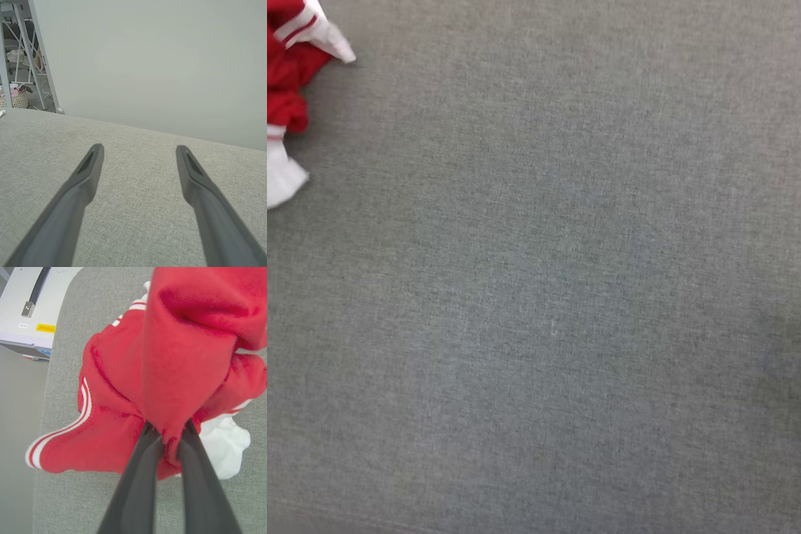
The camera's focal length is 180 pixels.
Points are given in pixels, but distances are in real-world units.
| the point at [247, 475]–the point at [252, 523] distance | 4.2 centimeters |
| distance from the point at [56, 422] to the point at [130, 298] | 17.4 centimeters |
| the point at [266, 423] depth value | 14.8 centimeters |
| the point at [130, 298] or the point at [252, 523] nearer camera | the point at [252, 523] |
